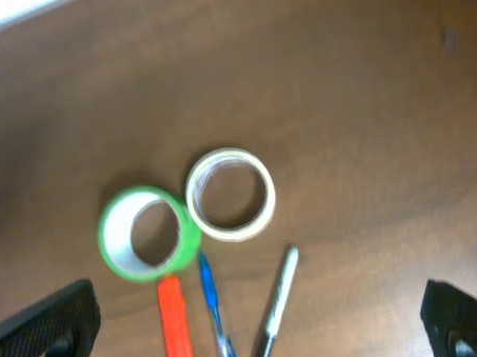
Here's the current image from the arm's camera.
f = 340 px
1. Measure the sideways offset of the blue pen located at [225, 346] from the jaws.
left 3.9 centimeters
2. Tell me whether the jaws would still fall short of the green tape roll located at [141, 197] once pushed 11 centimeters along their axis. Return a boolean.
true
3. Is the gripper to the left of the green tape roll located at [141, 197] in the image? Return a boolean.
false
